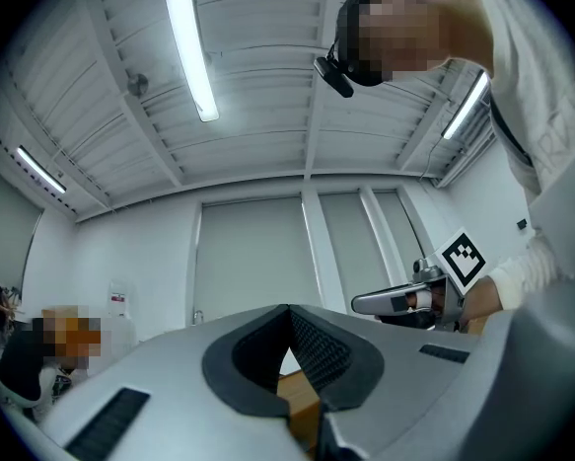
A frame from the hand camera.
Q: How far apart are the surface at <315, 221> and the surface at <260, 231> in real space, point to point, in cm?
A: 78.5 cm.
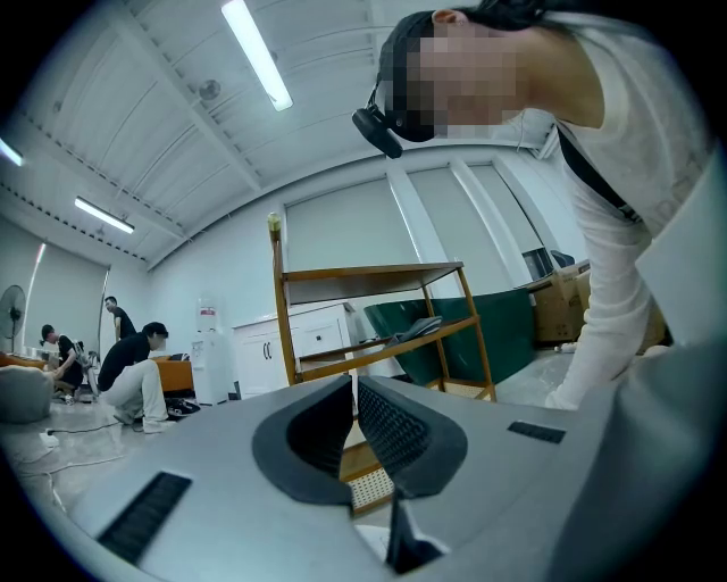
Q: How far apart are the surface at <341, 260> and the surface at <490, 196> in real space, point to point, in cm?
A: 245.2 cm.
